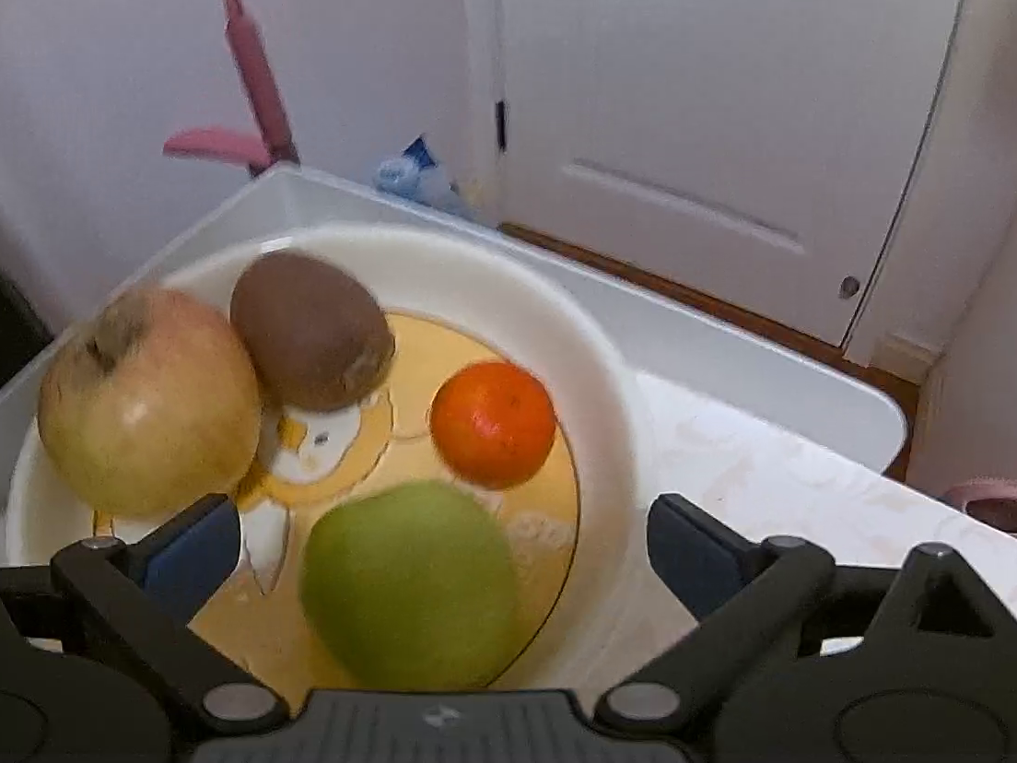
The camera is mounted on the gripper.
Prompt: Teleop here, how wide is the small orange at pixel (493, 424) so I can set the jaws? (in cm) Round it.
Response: 4 centimeters.

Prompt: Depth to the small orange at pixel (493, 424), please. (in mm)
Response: 200 millimeters.

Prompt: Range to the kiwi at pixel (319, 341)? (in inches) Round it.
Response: 9 inches.

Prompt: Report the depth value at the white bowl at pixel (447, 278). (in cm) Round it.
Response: 26 centimeters.

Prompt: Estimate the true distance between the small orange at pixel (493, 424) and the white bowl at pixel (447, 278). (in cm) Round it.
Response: 7 centimeters.

